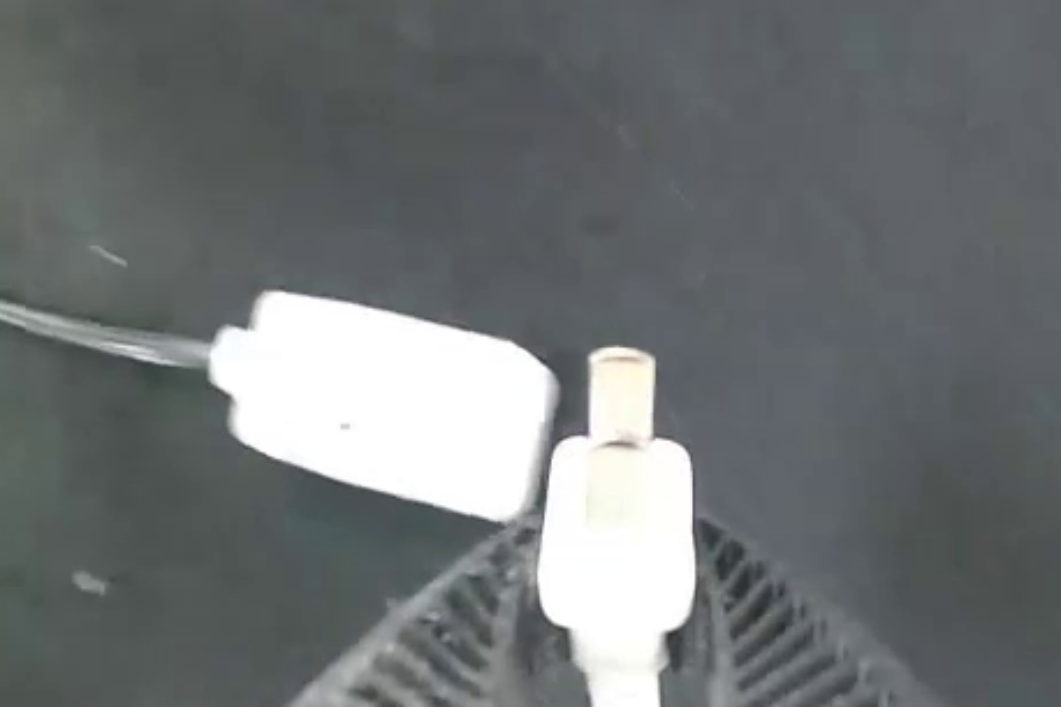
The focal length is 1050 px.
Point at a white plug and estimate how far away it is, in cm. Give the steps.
Position in the image: (617, 571)
Opposite edges: (540, 558), (693, 558)
Size in the image = 693 - 540 = 153 px
True size ≈ 1.7 cm
Distance from the camera = focal length * true size / size in the image = 1050 * 1.7 / 153 = 11.7 cm
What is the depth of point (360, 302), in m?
0.20
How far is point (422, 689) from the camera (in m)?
0.10
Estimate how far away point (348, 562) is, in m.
0.20
